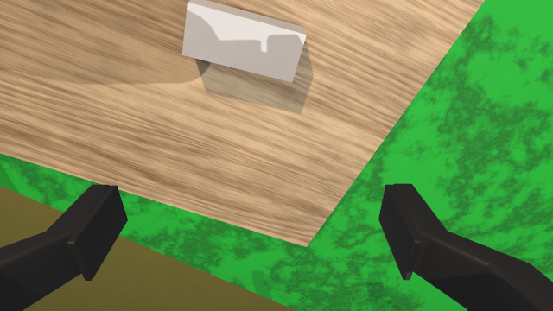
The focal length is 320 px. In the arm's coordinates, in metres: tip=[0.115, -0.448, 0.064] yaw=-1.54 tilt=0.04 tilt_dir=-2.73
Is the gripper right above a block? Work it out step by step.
Block: pixel (242, 40)
Spot straight below the gripper: (261, 79)
Gap right in the image ≈ -0.010 m
Gap up in the image ≈ 0.034 m
Image right, in the arm's axes = (cos(yaw), sin(yaw)) = (cos(-1.54), sin(-1.54)) = (0.031, -1.000)
Image up, in the arm's axes = (-sin(yaw), cos(yaw)) = (1.000, 0.031)
Move = gap right × image right + gap up × image up = -0.010 × (0.031, -1.000) + 0.034 × (1.000, 0.031) = (0.034, 0.011) m
Target = tip + move = (0.115, -0.448) + (0.034, 0.011) = (0.149, -0.437) m
Distance to move = √(0.034² + 0.011²) = 0.036 m
Lined up (within 0.02 m)? 0.036 ≥ 0.02, so no
